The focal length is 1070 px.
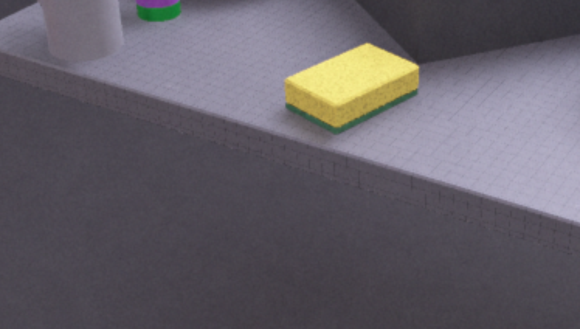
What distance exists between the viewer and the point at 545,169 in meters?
0.816

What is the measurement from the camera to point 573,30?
1.011 metres

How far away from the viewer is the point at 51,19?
0.989 meters

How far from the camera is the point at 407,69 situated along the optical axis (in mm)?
905

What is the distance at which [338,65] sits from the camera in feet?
3.001

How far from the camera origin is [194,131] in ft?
3.065

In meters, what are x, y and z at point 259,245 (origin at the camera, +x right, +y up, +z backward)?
(-0.057, -0.157, -2.099)

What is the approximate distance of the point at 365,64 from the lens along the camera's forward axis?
36.04 inches

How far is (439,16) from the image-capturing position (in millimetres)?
955

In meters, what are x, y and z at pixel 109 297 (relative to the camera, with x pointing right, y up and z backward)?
(-0.322, -0.237, -1.992)

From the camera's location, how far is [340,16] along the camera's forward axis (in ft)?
3.509
